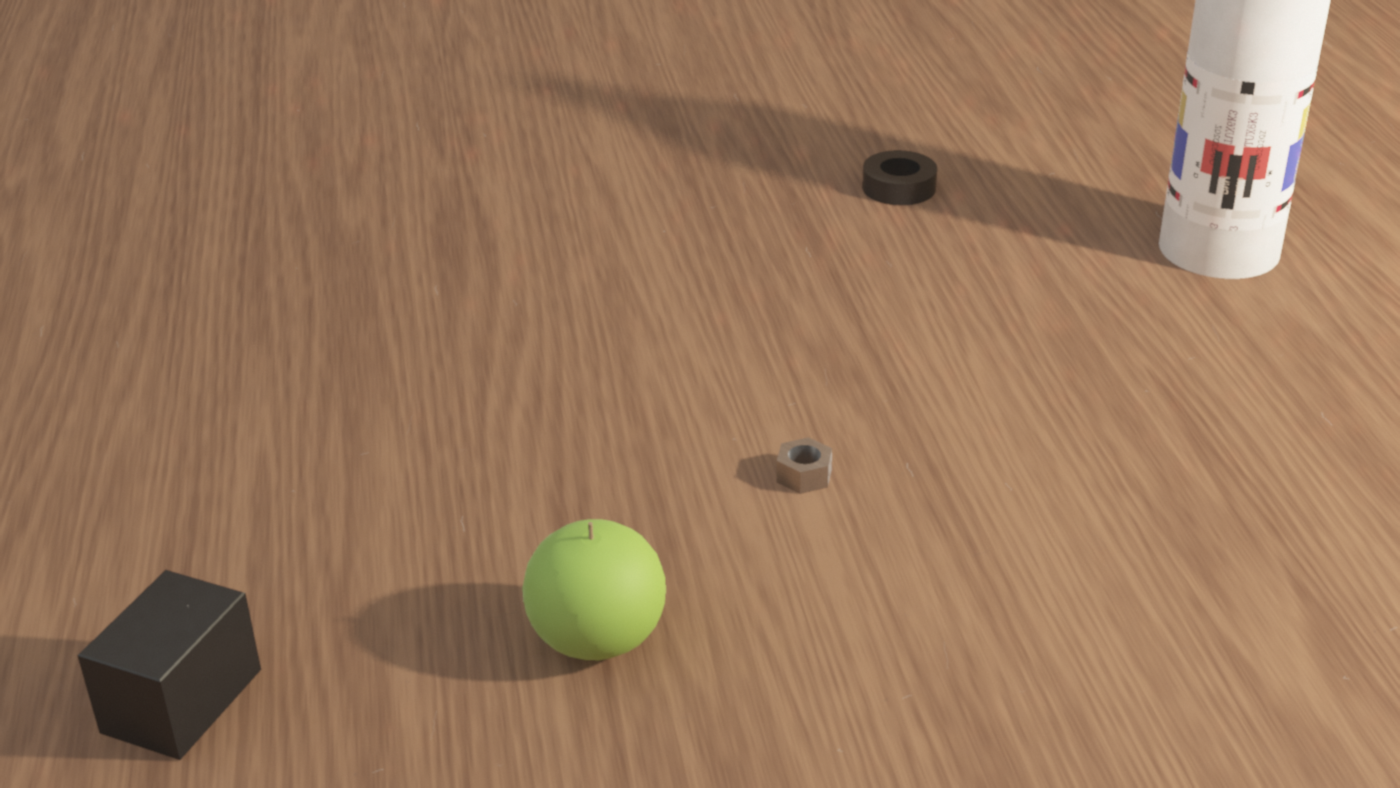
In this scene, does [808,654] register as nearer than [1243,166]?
Yes

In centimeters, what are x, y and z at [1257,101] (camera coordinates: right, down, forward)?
(38.3, -20.1, 122.1)

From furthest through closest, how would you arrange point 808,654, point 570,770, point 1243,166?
point 1243,166, point 808,654, point 570,770

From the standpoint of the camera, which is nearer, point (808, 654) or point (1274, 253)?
point (808, 654)

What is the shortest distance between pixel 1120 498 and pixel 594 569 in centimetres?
34.9

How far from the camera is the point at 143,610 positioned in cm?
92.8

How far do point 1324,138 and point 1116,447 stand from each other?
50.4 centimetres

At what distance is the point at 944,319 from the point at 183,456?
526mm

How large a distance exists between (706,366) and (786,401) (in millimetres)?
68

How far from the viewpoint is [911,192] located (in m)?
1.394

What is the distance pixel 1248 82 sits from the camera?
3.987 ft

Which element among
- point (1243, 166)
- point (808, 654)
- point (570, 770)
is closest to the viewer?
point (570, 770)

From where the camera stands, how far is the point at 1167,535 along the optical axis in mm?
1057

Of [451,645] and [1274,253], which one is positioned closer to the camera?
[451,645]

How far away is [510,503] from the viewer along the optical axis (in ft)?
3.580

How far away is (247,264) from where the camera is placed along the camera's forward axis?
133.8cm

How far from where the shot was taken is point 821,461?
109.4 cm

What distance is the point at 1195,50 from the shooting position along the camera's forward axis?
1.238 meters

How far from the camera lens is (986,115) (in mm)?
1532

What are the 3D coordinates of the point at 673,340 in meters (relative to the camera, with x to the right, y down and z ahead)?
(-0.019, -0.037, 1.242)

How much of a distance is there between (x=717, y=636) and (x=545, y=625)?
10.3 centimetres

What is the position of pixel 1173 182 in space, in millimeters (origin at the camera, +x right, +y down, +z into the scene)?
(346, -154, 1298)

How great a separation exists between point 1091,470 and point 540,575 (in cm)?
37.2
